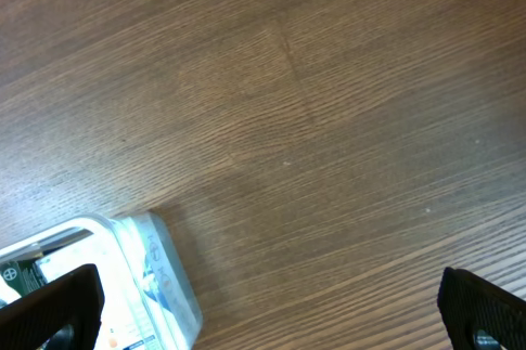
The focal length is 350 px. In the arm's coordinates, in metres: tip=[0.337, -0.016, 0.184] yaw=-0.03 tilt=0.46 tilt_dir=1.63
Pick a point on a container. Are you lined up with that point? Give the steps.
Container: at (158, 279)
Where the gripper would land: (291, 203)
Gap right in the picture ≈ -0.097 m
Gap up in the picture ≈ -0.054 m
Picture right, in the arm's axes = (cos(yaw), sin(yaw)) = (cos(-0.03), sin(-0.03)) = (1.000, -0.030)
Picture up, in the arm's axes = (-sin(yaw), cos(yaw)) = (0.030, 1.000)
Move = gap right × picture right + gap up × picture up = -0.097 × (1.000, -0.030) + (-0.054) × (0.030, 1.000) = (-0.099, -0.051) m
Goal = tip + move = (0.337, -0.016) + (-0.099, -0.051) = (0.238, -0.067) m
Length of the move = √((-0.099)² + (-0.051)²) = 0.111 m
Lined up (within 0.02 m)? 0.111 ≥ 0.02, so no
